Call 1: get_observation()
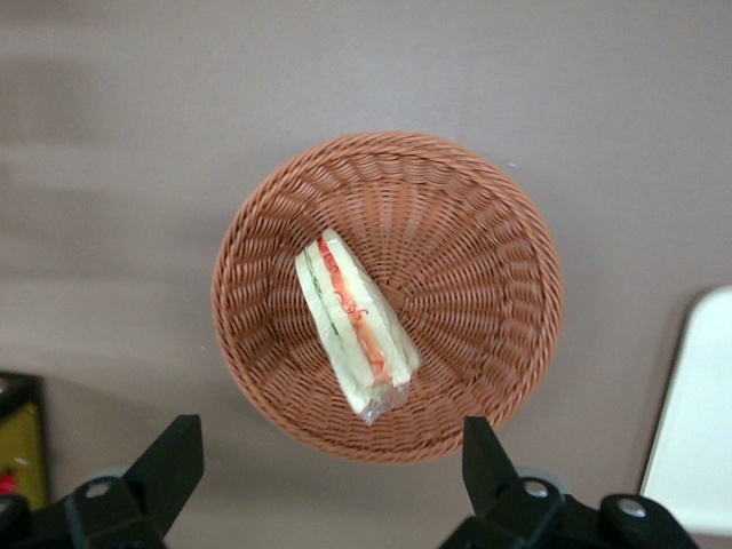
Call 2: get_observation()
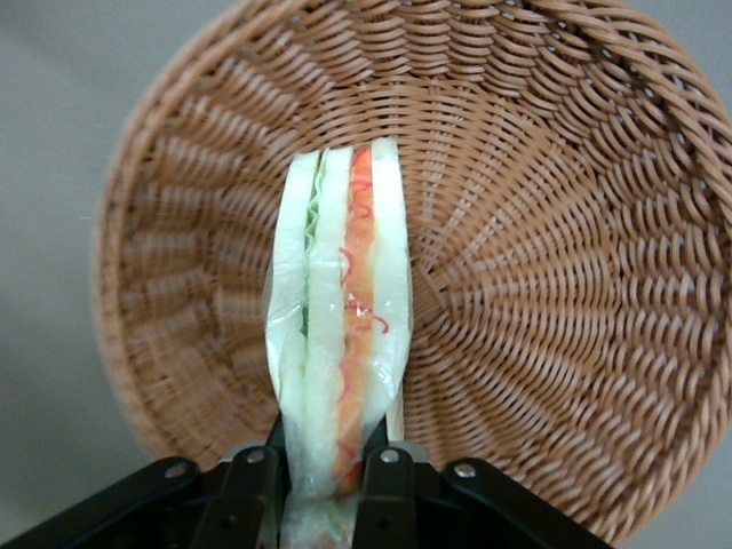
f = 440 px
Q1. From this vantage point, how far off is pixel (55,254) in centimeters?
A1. 26.4 centimetres

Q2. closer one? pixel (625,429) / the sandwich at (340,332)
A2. the sandwich at (340,332)

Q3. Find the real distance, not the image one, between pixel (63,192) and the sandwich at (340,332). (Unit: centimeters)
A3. 21.3 centimetres

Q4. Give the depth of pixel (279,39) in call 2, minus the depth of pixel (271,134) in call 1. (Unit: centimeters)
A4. -20.6 centimetres

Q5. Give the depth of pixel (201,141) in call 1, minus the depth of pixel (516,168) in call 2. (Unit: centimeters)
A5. 17.7 centimetres

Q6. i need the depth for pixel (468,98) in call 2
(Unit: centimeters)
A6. 21.5 centimetres

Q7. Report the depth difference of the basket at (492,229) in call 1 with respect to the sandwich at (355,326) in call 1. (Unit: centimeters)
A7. 5.3 centimetres

